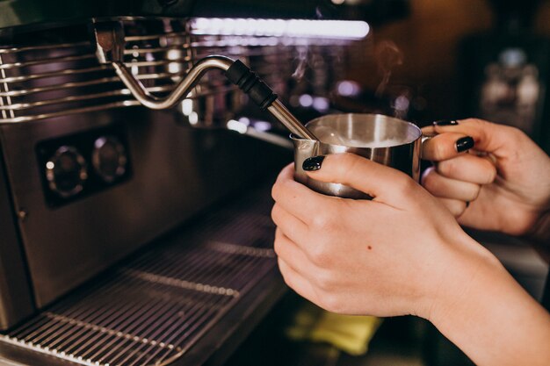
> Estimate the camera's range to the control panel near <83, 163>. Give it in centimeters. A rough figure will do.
64 cm or so.
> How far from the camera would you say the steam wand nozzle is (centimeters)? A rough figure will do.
I'd estimate 51 cm.
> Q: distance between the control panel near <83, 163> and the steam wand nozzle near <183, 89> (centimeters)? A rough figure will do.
approx 19 cm
